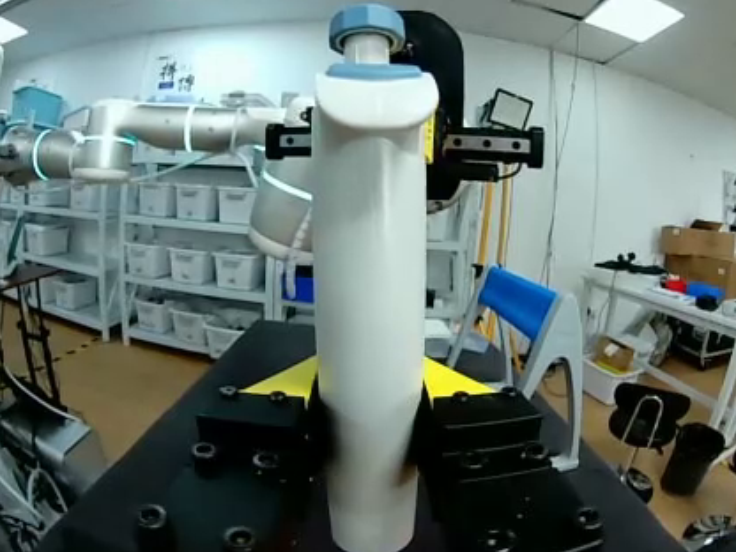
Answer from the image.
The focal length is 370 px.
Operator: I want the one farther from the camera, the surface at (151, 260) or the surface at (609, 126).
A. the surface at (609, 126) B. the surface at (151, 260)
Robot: A
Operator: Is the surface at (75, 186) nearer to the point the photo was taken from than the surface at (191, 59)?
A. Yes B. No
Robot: A
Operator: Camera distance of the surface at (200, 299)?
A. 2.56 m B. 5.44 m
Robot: A
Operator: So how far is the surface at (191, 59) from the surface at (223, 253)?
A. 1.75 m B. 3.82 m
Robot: A
